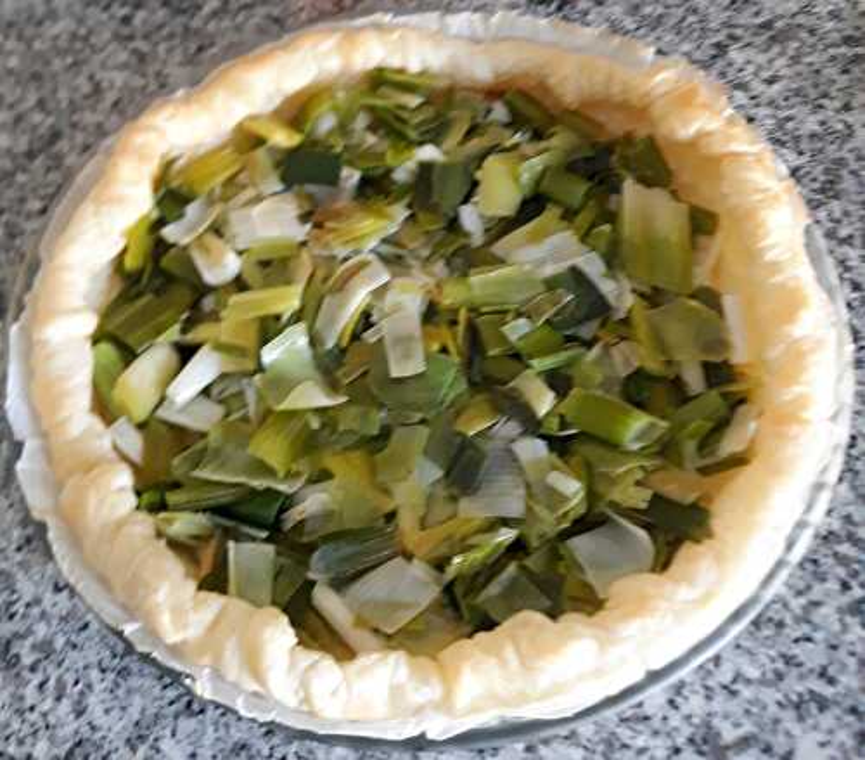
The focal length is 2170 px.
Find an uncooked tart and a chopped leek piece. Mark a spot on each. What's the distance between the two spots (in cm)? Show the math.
Uncooked tart: at (431, 373), depth ≈ 72.2 cm
Chopped leek piece: at (656, 238), depth ≈ 73.7 cm
Difference across the image ≈ 8.9 cm
Depth difference = 73.7 - 72.2 = 1.5 cm
Total distance = √(difference across the image² + depth difference²) = √(8.9² + 1.5²) = 9.0 cm
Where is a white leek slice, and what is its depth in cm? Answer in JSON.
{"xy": [393, 594], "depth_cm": 68.6}
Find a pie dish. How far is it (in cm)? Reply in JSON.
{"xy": [530, 637], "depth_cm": 65.3}
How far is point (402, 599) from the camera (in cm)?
68.5
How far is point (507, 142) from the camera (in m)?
0.76
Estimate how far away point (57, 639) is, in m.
0.73
